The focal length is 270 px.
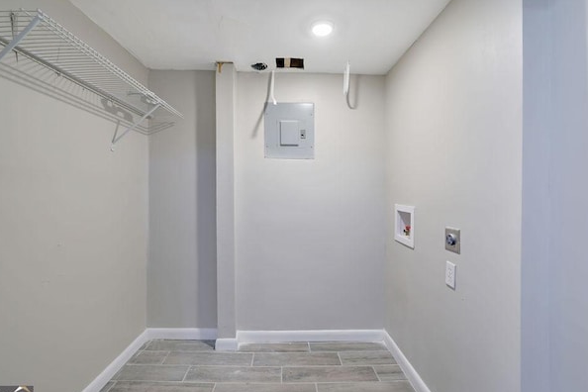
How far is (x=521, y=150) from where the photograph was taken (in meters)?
0.99

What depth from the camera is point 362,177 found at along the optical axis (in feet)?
7.59

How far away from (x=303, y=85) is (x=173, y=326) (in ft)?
7.53

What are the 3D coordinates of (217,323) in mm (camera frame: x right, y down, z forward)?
(-643, 1061, 2249)

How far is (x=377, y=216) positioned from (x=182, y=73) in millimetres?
2025

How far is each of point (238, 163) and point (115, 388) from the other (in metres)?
1.72

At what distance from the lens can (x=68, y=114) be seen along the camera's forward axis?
1417 millimetres

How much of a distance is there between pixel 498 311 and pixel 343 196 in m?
1.34

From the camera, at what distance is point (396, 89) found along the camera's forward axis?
2092 millimetres

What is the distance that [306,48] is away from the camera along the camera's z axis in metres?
1.87

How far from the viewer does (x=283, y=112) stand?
2.26 metres

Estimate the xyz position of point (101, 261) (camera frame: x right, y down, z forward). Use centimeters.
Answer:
(-121, 41, 168)

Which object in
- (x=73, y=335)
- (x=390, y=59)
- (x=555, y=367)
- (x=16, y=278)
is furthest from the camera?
(x=390, y=59)

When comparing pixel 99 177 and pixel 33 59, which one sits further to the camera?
pixel 99 177

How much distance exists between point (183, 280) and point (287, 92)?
1797 millimetres

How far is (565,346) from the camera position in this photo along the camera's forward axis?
923 millimetres

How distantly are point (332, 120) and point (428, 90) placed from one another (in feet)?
2.70

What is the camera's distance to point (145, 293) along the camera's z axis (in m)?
2.21

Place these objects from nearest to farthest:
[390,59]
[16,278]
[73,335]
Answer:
1. [16,278]
2. [73,335]
3. [390,59]

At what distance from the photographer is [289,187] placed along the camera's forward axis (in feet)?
7.46

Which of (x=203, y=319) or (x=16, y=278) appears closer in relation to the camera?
(x=16, y=278)

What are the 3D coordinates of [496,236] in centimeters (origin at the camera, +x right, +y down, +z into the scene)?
(81, 16, 111)
